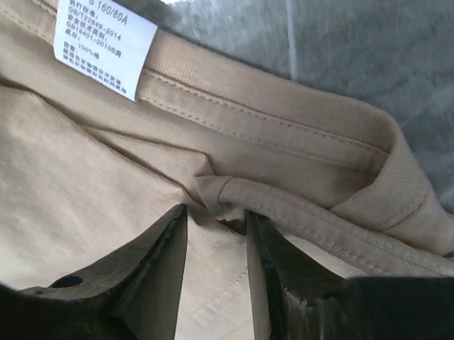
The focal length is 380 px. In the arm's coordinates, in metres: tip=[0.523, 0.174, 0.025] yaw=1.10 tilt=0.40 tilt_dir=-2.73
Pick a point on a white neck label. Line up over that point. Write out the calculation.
White neck label: pixel (103, 40)
Going straight down, the gripper lands at: (215, 214)
Error right in the image ≈ -0.036 m
Error up in the image ≈ 0.065 m
Image right, in the arm's axes = (cos(yaw), sin(yaw)) = (cos(1.10), sin(1.10)) = (0.454, 0.891)
Image up, in the arm's axes = (-sin(yaw), cos(yaw)) = (-0.891, 0.454)
Move = error right × image right + error up × image up = -0.036 × (0.454, 0.891) + 0.065 × (-0.891, 0.454) = (-0.074, -0.003) m
New position = tip + move = (0.523, 0.174) + (-0.074, -0.003) = (0.449, 0.171) m
Length of the move = √((-0.074)² + (-0.003)²) = 0.074 m
Lined up before the move (within 0.02 m)? 0.074 ≥ 0.02, so no
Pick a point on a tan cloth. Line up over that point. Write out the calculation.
Tan cloth: pixel (46, 170)
Going straight down, the gripper lands at: (215, 214)
Error right in the image ≈ -0.078 m
Error up in the image ≈ 0.005 m
Image right, in the arm's axes = (cos(yaw), sin(yaw)) = (cos(1.10), sin(1.10)) = (0.454, 0.891)
Image up, in the arm's axes = (-sin(yaw), cos(yaw)) = (-0.891, 0.454)
Move = error right × image right + error up × image up = -0.078 × (0.454, 0.891) + 0.005 × (-0.891, 0.454) = (-0.040, -0.067) m
New position = tip + move = (0.523, 0.174) + (-0.040, -0.067) = (0.483, 0.107) m
Length of the move = √((-0.040)² + (-0.067)²) = 0.078 m
Lined up before the move (within 0.02 m)? 0.078 ≥ 0.02, so no
